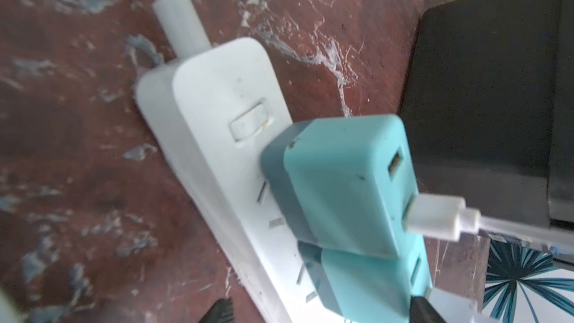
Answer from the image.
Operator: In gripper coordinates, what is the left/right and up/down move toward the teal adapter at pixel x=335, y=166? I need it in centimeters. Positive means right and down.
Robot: [0.5, -4.7]
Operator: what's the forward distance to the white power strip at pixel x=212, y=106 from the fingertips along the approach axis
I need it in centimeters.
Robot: 2.2
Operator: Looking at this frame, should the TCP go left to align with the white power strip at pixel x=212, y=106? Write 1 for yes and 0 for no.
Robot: 1
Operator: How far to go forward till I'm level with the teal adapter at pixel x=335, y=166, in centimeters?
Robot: 0.8
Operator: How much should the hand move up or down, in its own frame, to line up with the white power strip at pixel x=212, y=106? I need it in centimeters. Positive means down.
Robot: -5.9
